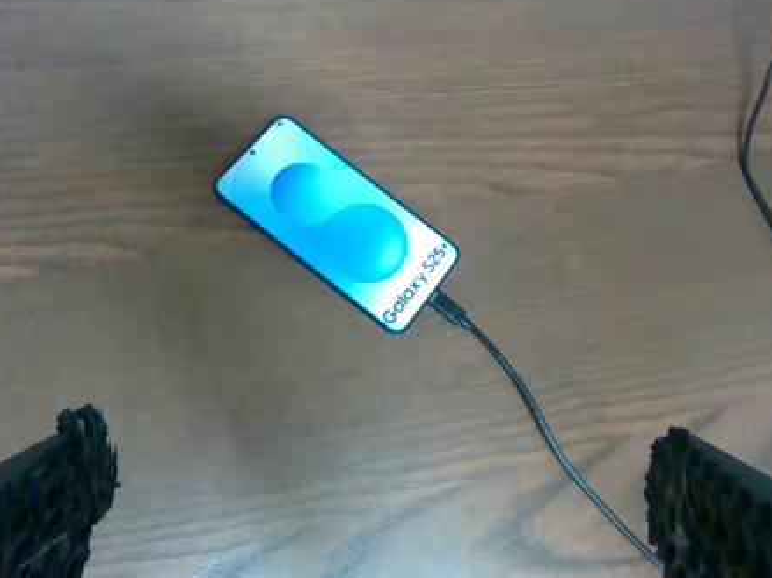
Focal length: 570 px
Please say if the phone at (299, 192) is on the left or right of the tool. Reply in plain English.
The phone at (299, 192) is positioned to the gripper's left.
Find the depth of the phone at (299, 192). Report lengths in mm. Reply in plain English.
The z-distance from the camera to the phone at (299, 192) is 377 mm.
